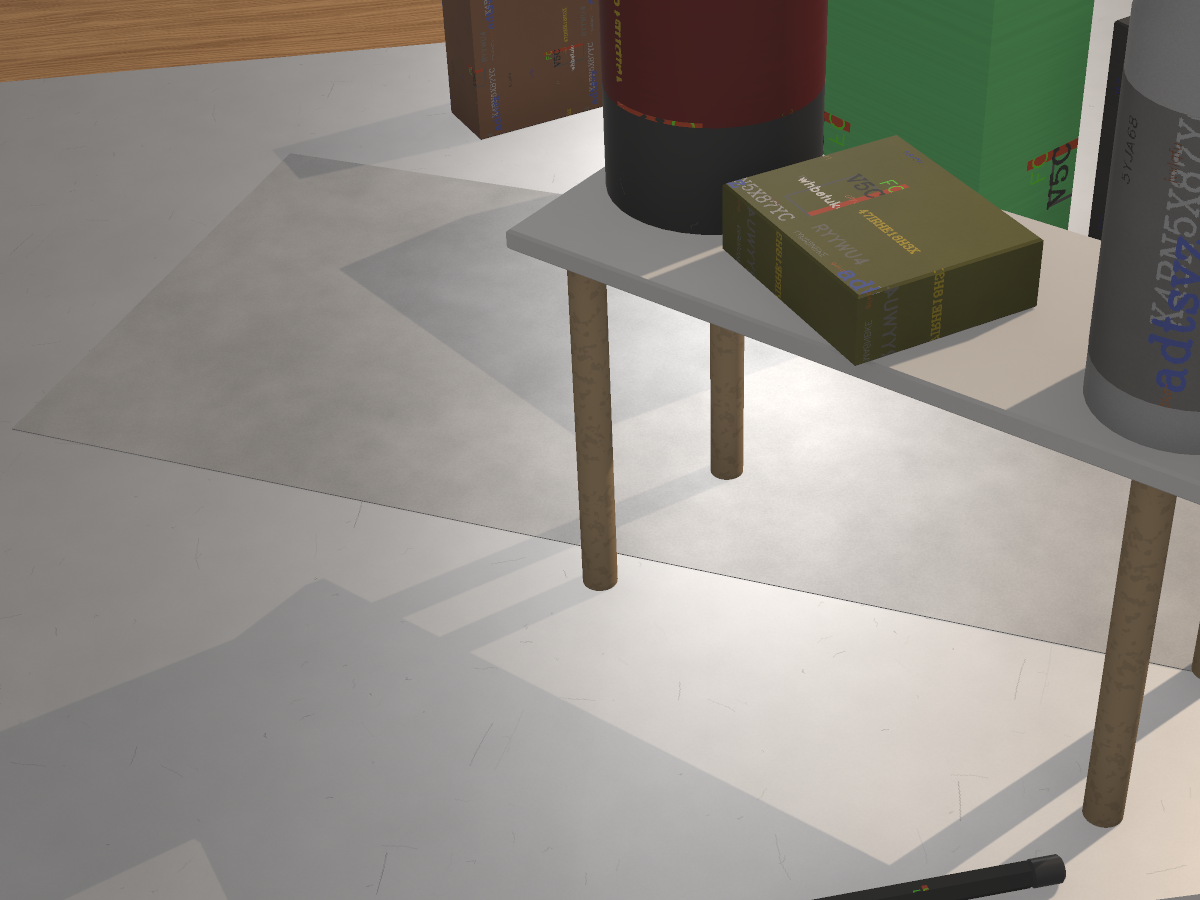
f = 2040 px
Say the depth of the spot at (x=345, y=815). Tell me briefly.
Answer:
Close to 26.9 inches.
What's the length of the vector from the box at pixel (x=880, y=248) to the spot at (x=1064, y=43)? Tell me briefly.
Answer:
I'd say 12.3 inches.
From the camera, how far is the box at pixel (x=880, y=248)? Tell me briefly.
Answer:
24.7 inches or so.
